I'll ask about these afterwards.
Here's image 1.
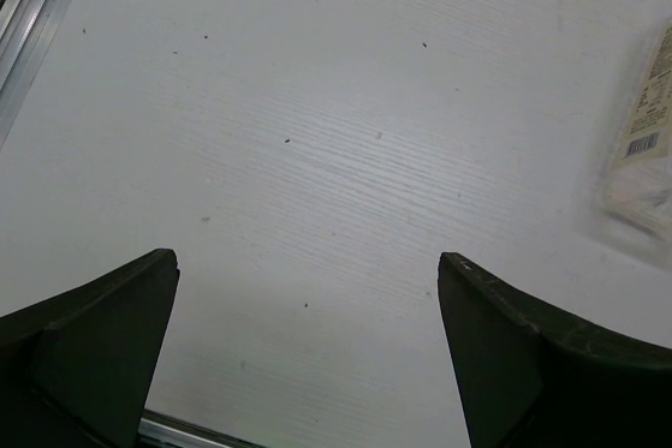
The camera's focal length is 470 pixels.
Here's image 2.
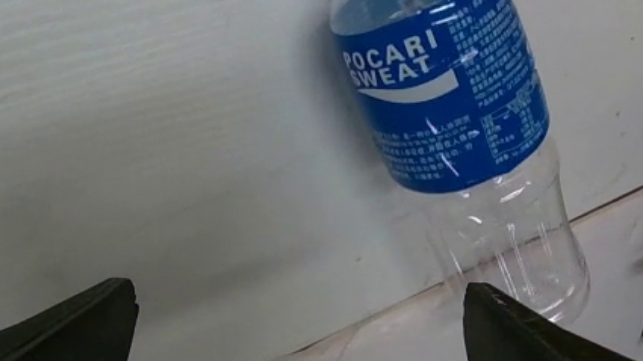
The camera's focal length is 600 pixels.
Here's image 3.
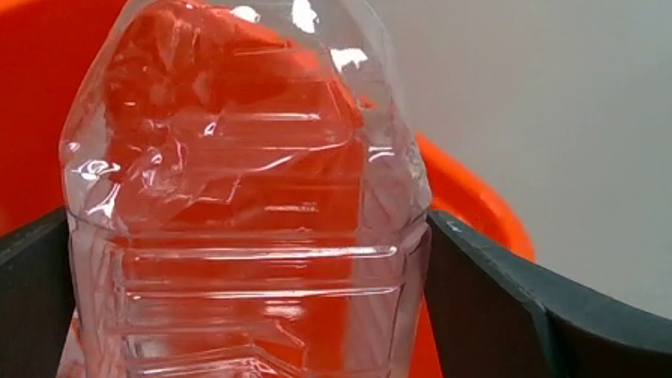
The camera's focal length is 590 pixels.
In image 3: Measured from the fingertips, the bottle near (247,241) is 2.3 centimetres away.
